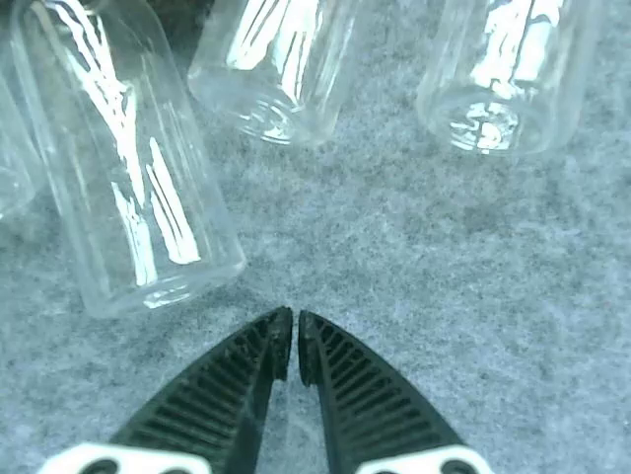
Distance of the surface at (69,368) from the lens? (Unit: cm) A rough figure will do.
The depth is 14cm.

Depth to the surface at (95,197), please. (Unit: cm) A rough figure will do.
Roughly 14cm from the viewpoint.

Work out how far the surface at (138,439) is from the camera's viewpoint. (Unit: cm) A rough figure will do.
Estimated at 8cm.

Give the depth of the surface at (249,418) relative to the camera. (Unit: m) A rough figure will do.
Depth: 0.09m.

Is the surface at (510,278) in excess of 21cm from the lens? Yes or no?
No

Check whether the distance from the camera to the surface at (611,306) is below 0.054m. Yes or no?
No

